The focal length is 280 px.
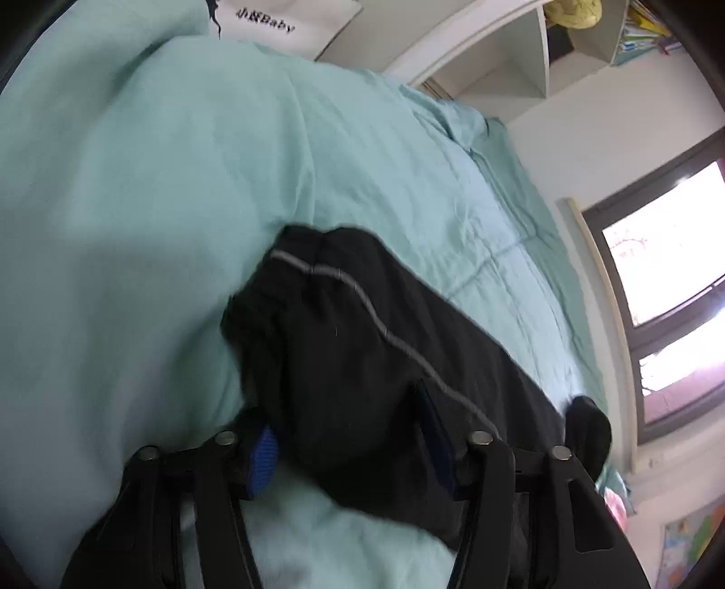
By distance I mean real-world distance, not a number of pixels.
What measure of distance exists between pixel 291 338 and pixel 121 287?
2.85 inches

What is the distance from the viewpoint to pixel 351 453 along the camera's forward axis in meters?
0.104

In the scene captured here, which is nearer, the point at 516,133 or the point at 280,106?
the point at 280,106

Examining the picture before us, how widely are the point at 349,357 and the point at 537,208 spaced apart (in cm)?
90.2

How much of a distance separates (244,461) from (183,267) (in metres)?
0.080

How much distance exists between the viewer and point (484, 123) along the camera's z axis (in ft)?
1.828

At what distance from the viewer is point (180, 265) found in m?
0.099

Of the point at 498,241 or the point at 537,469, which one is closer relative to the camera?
the point at 537,469

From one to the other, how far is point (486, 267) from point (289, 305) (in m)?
0.329

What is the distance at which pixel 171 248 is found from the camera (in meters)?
0.097

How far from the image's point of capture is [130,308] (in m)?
0.080

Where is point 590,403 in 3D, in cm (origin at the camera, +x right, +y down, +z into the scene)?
(53.2, 21.0, 44.7)

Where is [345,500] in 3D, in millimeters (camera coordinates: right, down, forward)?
(-5, 87, 107)

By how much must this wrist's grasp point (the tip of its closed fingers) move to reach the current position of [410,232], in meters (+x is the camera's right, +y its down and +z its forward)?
(0.048, -0.105, 0.110)

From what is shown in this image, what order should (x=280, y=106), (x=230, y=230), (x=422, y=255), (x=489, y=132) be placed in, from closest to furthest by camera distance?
(x=230, y=230) < (x=280, y=106) < (x=422, y=255) < (x=489, y=132)

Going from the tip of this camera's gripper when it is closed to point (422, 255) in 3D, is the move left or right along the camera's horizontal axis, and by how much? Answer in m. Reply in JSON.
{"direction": "right", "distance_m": 0.059}

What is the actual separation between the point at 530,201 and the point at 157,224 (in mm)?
927

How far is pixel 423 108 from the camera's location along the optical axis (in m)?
0.406

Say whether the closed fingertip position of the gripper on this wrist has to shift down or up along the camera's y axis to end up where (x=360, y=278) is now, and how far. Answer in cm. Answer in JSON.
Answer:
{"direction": "up", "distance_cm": 5.0}

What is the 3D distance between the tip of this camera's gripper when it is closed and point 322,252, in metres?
0.066

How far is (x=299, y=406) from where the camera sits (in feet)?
0.316

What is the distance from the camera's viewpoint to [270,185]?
5.77 inches

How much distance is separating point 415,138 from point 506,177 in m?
0.534

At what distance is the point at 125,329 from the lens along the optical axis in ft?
0.251

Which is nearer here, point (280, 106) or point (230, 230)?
point (230, 230)

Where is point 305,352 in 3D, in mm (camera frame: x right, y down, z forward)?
(-20, 16, 105)

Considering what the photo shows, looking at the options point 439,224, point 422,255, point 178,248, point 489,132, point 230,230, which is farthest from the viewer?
point 489,132
